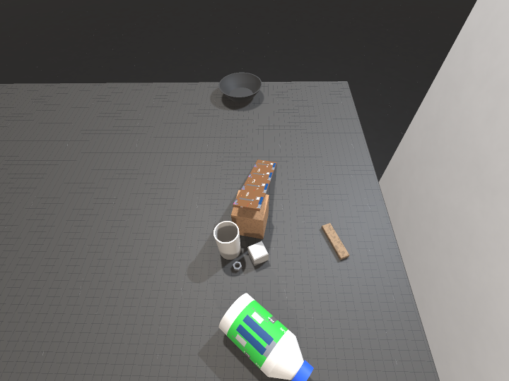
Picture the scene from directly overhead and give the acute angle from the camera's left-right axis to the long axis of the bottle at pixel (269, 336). 41°.
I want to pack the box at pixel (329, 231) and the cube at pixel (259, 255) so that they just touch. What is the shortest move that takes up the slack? 11.0 cm.
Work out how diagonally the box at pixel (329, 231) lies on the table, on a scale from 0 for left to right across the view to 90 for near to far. 70°.
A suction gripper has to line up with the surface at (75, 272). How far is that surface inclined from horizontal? 0°.
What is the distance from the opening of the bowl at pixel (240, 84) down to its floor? 3.0 cm.
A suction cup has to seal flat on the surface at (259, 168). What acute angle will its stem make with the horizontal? 63°.
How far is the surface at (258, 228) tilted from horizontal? 90°.
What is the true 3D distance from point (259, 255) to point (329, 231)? 13.2 cm.
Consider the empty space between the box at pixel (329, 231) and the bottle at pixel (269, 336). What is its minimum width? 14.6 cm.
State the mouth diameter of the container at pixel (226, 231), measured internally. 3.5 cm.
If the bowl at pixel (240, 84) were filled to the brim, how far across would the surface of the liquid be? 10.5 cm.
